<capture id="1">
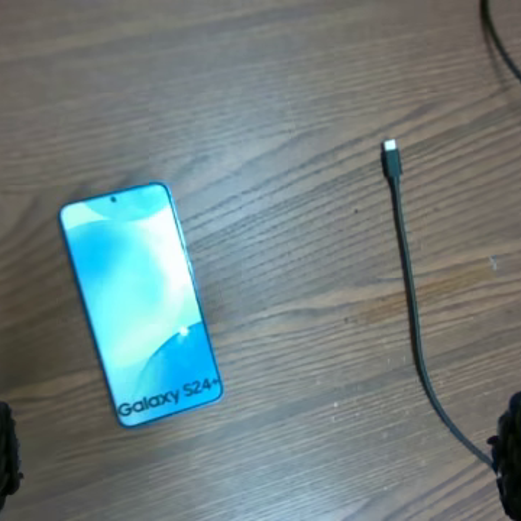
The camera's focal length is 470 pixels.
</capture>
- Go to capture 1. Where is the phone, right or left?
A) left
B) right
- A)
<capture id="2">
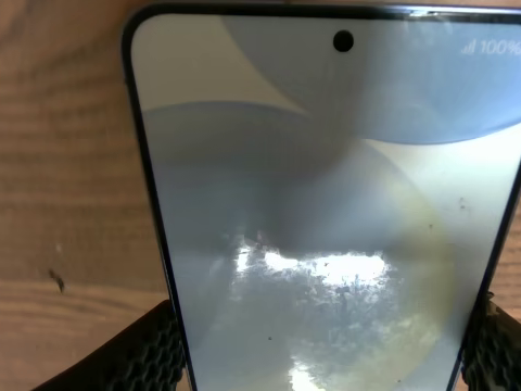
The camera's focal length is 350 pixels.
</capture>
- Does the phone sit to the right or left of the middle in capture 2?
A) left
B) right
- B)
